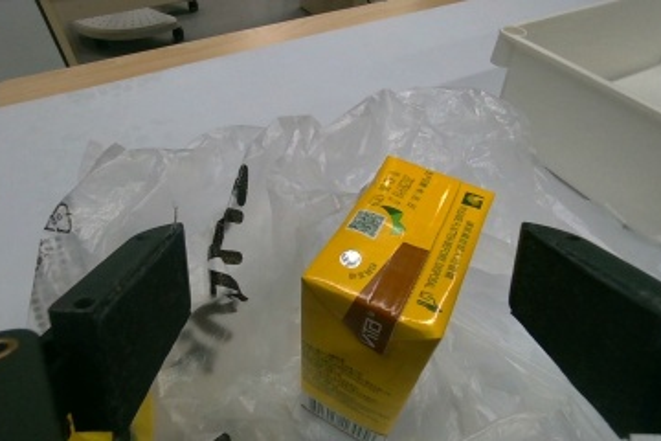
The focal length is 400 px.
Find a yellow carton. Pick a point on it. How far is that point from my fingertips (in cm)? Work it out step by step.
Where the fingertips would meet: pixel (341, 246), depth ≈ 11.4 cm
Yellow carton: pixel (382, 276), depth ≈ 11.0 cm
Forward = object depth − fingertip depth = 11.0 − 11.4 = -0.4 cm
Right of the fingertips ≈ 1.1 cm
Down from the fingertips ≈ 0.8 cm
Total distance = √(forward² + right² + down²) = √((-0.4)² + 1.1² + 0.8²) = 1.4 cm
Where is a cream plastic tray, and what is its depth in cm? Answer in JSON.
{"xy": [599, 61], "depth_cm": 37.3}
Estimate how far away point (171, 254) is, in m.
0.085
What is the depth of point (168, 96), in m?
0.375
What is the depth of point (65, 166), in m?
0.306
